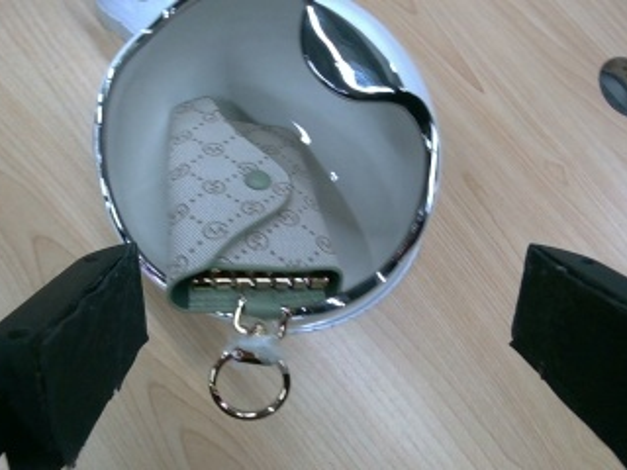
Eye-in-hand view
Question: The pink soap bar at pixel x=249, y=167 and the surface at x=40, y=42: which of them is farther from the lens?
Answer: I can't spot any pink soap bar.

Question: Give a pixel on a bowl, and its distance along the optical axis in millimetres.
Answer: x=347, y=59, 138 mm

